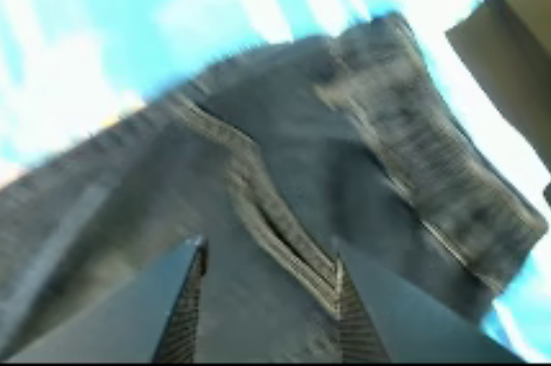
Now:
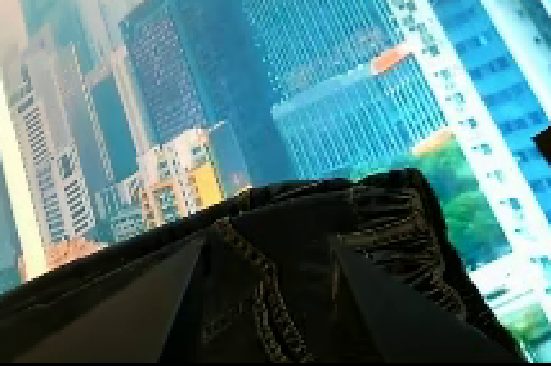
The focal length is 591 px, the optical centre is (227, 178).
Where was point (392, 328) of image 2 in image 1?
on the gripper
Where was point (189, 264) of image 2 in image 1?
on the gripper
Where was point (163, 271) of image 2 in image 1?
on the gripper
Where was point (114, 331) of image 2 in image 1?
on the gripper
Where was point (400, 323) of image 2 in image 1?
on the gripper
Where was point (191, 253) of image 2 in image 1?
on the gripper
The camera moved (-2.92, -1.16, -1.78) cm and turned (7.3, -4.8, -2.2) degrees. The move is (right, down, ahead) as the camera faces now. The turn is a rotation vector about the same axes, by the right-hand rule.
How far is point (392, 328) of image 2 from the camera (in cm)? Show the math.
In image 1: it moves with the camera, so can't triangulate
Depth ≈ 11.4 cm
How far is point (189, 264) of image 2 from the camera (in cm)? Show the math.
In image 1: it moves with the camera, so can't triangulate
Depth ≈ 14.4 cm
